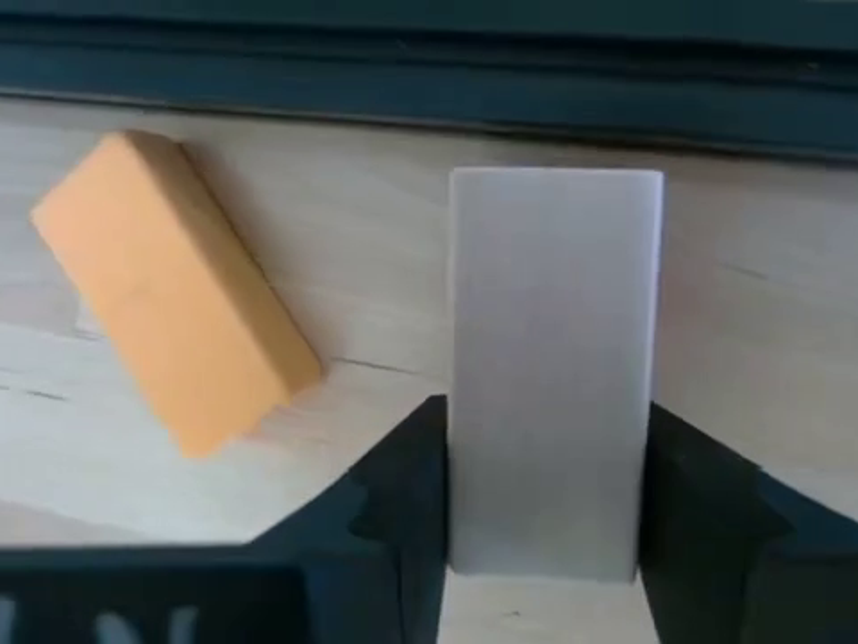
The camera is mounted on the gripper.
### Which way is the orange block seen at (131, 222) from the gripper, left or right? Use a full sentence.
Relative to my fingers, the orange block seen at (131, 222) is on my left.

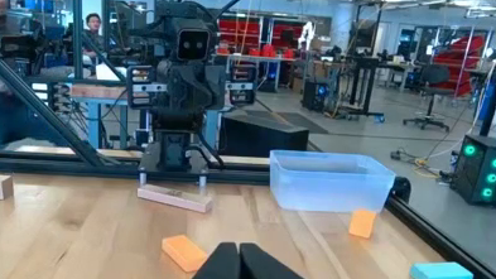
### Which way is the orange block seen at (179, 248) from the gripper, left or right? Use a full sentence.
Relative to my fingers, the orange block seen at (179, 248) is on my left.

